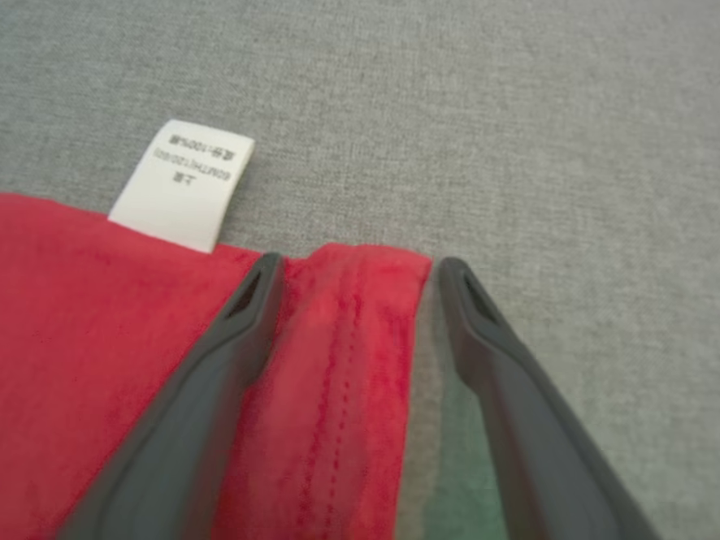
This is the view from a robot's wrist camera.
What's the minimum gripper opening that fits around the white care label? (in millimetres)
25 millimeters
Estimate, in the real 3D scene, the distance from the red garment located at column 29, row 316 to the white care label located at column 177, row 192. (in millimetres)
43 millimeters
How far back from the lens is the red garment? (in millimetres)
87 millimeters
